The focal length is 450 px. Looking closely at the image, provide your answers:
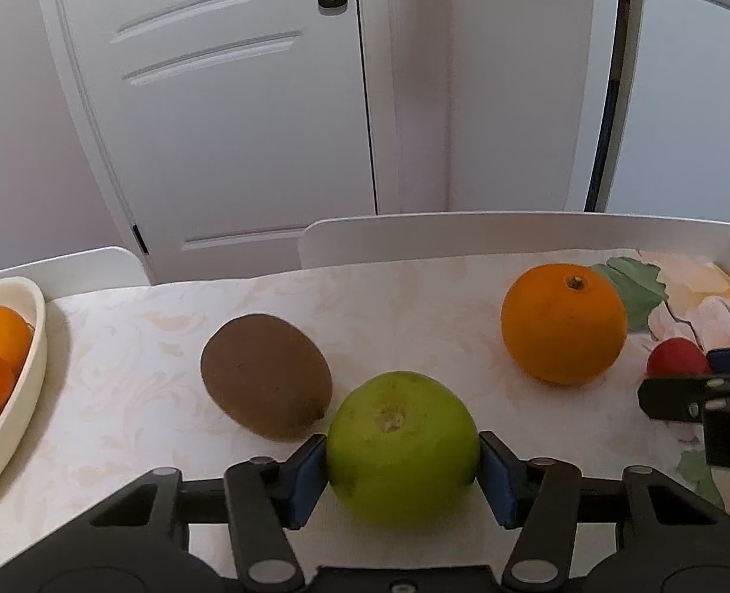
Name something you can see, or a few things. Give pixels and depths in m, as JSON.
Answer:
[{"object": "green apple", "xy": [402, 448], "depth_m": 0.120}, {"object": "kiwi", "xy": [265, 377], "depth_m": 0.171}, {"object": "orange", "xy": [563, 324], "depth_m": 0.168}, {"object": "cream bowl", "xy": [23, 407], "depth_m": 0.181}]

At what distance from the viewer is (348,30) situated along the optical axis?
2.948 ft

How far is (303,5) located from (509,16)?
66.9cm

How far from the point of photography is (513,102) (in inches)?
16.63

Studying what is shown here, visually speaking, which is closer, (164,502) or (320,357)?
(164,502)

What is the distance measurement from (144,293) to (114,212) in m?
1.19

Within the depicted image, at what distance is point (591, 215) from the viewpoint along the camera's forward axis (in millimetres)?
221

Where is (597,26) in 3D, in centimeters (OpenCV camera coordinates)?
(13.7, -17.3, 21.1)

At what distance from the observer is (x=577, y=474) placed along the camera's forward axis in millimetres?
89

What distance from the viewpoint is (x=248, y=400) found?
0.17 m

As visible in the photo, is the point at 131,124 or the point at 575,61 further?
the point at 131,124

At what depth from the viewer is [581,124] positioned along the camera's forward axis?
26.0 centimetres

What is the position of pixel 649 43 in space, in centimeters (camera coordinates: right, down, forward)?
(17.7, -17.1, 21.0)

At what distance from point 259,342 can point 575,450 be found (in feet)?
0.46

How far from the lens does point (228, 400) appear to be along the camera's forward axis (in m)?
0.17

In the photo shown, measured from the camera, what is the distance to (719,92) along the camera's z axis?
8.63 inches

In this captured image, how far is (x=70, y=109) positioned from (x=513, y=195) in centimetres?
120.2
